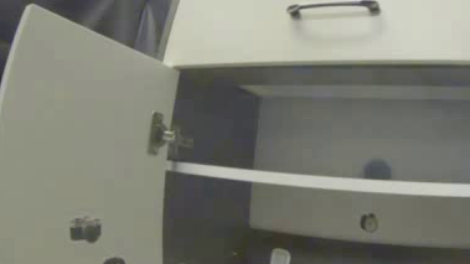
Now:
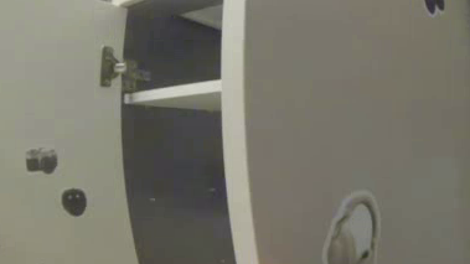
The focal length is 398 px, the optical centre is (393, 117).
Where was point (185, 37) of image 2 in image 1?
[224, 98]
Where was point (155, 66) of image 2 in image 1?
[197, 131]
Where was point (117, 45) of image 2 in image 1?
[167, 111]
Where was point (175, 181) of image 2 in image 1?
[205, 246]
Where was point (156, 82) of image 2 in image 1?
[199, 151]
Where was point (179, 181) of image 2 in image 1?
[208, 246]
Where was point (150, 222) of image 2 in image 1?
out of view
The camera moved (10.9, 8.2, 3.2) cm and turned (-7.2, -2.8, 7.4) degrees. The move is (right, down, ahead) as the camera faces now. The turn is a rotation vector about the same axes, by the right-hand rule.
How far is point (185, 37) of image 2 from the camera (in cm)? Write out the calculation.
Match in image 1: (224, 98)
Lens distortion: too large to triangulate
Depth by eye: about 63.6 cm
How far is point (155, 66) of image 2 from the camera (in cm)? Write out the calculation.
Match in image 1: (197, 131)
Lens distortion: too large to triangulate
Depth by eye: about 55.8 cm
